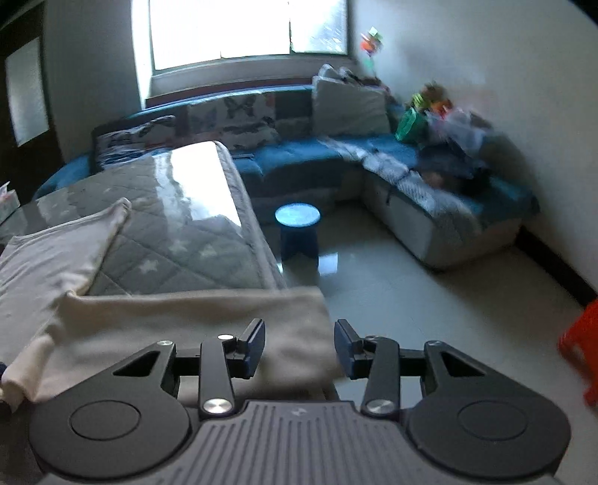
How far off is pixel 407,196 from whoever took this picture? 3.8 ft
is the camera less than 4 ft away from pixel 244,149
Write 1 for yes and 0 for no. 0
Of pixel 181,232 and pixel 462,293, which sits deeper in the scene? pixel 462,293
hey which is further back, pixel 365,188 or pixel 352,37 pixel 352,37
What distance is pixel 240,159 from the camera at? 4.9 ft
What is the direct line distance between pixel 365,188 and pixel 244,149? 2.6 ft
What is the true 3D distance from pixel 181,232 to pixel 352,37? 9.9 ft
